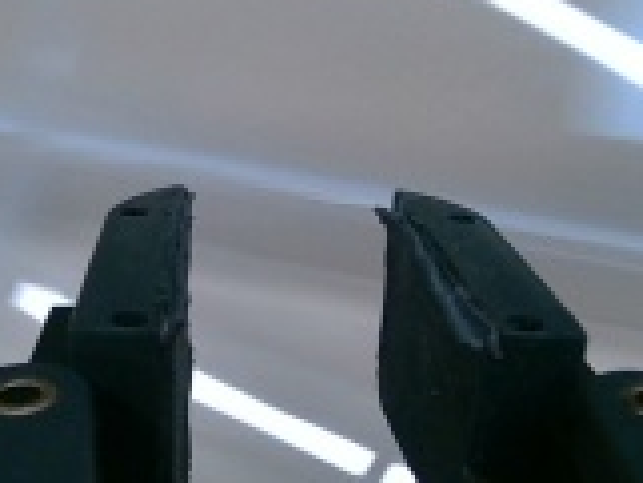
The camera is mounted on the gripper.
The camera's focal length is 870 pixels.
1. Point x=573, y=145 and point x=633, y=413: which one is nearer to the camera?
Point x=633, y=413
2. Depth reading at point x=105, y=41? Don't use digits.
Twenty-one centimetres
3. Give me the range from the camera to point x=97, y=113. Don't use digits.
Nineteen centimetres
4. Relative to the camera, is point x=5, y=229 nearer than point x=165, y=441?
No
